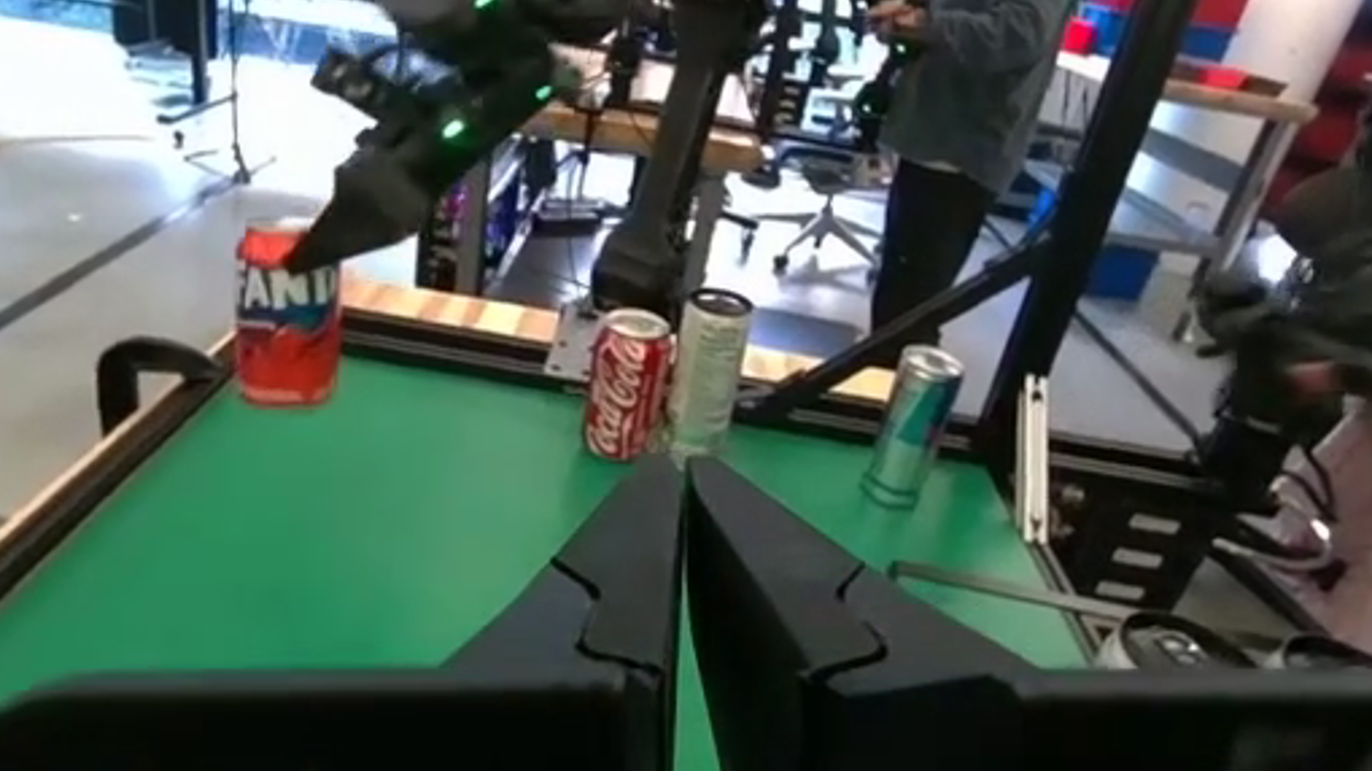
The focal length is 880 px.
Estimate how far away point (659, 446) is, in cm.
76.0
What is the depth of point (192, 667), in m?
0.506
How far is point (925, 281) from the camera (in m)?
2.113
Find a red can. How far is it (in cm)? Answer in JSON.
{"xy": [629, 357], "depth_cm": 72.9}
